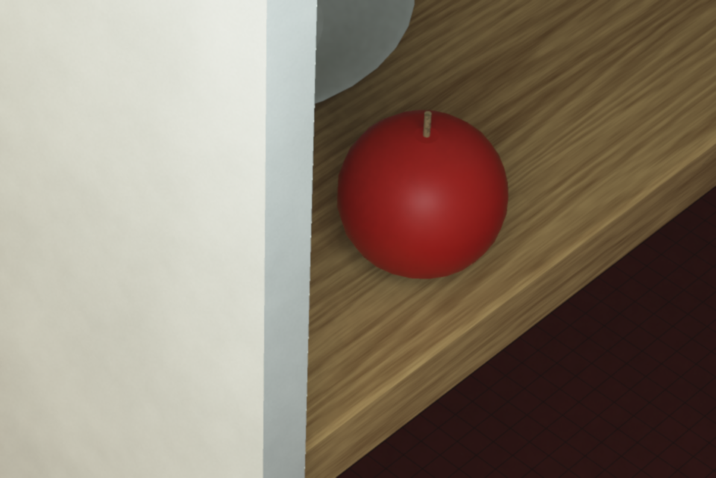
Find the depth of the point at (622, 475).

1920 mm

depth of the point at (423, 44)

999 mm

Along the camera's viewing axis, how much farther is the point at (652, 468) than the point at (202, 346)?

1137 mm

